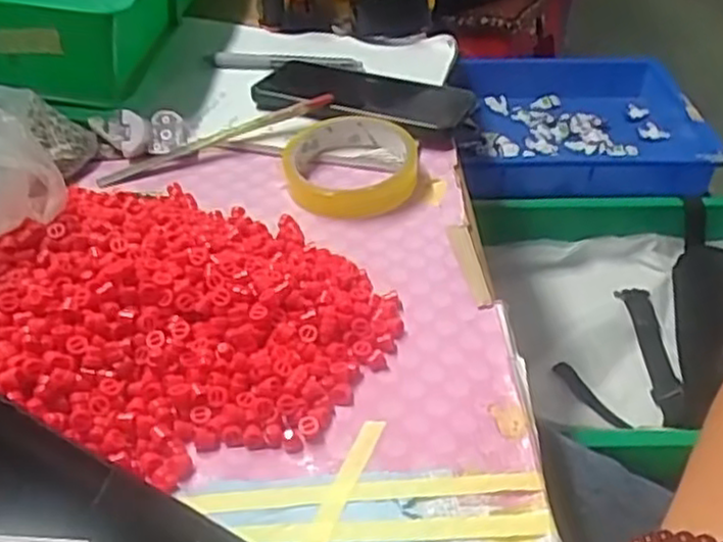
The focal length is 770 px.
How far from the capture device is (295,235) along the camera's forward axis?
0.483m

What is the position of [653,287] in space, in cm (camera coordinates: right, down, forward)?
(36.1, 2.0, 93.9)

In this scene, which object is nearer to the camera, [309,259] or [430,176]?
[309,259]

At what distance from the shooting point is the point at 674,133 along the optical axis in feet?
4.466

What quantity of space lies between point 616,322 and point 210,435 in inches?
23.86

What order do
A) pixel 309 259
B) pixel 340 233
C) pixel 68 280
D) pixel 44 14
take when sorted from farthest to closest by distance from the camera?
pixel 44 14 → pixel 340 233 → pixel 309 259 → pixel 68 280

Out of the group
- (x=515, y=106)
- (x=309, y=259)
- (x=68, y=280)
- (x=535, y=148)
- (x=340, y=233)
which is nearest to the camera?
(x=68, y=280)

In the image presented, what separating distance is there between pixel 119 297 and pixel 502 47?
4.344 feet

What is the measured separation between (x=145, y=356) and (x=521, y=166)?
88.2cm

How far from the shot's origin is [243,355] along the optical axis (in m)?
0.384

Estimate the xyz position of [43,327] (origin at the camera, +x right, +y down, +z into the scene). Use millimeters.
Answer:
(-156, 28, 383)

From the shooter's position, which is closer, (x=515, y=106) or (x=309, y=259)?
(x=309, y=259)

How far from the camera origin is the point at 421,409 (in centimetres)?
37.4

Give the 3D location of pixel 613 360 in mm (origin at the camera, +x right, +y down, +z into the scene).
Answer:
(270, 97, 816)

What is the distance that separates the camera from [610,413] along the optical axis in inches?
29.43

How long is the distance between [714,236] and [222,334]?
0.764 metres

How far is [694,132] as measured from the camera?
1.323 metres

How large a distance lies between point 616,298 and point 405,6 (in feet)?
1.375

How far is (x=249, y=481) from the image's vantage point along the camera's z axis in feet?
1.139

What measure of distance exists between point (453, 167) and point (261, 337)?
0.715ft

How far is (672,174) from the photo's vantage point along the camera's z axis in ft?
3.888

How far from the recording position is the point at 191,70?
70.9 centimetres

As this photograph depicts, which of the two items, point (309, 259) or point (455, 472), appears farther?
point (309, 259)
